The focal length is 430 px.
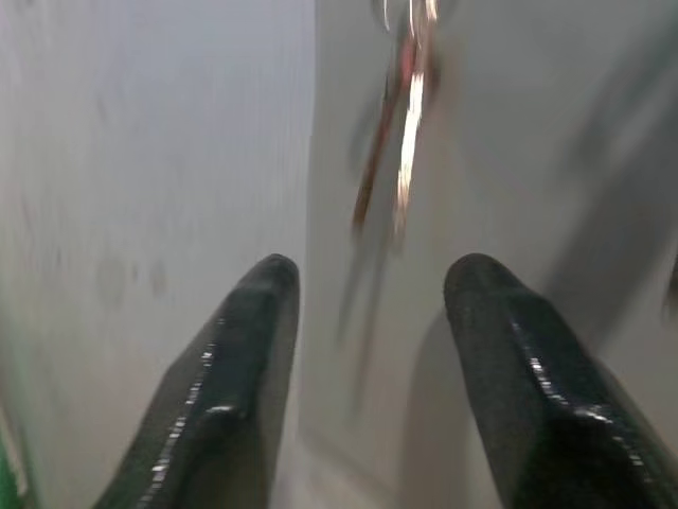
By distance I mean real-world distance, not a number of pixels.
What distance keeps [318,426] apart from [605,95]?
14.3 centimetres

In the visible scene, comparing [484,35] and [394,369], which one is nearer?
[484,35]

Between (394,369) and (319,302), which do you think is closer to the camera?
(394,369)

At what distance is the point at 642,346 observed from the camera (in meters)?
0.082

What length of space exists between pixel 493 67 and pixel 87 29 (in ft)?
1.094

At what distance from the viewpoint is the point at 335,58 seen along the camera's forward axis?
0.134 metres

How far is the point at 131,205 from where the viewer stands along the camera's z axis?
0.290 meters

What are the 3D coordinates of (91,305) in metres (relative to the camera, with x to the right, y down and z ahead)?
(-0.233, 0.052, 0.399)

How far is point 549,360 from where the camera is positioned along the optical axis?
0.065 metres

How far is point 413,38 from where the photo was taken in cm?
11.1

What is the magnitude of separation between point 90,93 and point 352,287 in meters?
0.300

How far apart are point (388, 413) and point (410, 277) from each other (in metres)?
0.047

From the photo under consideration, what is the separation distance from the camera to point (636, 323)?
82 millimetres

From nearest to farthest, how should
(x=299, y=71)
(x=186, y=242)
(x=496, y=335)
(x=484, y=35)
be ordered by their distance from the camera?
(x=496, y=335) < (x=484, y=35) < (x=299, y=71) < (x=186, y=242)

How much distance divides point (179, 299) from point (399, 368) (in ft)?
0.545

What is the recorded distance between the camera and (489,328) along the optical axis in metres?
0.081

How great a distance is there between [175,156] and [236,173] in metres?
0.064

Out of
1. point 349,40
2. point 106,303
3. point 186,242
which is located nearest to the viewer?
point 349,40

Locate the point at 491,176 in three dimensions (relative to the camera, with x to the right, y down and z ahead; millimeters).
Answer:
(36, -18, 101)

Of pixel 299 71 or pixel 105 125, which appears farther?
pixel 105 125

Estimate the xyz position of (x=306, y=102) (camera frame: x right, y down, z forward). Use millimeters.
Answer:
(-11, -52, 149)

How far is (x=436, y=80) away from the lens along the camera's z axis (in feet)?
0.354

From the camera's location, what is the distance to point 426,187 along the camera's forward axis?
11.4 centimetres
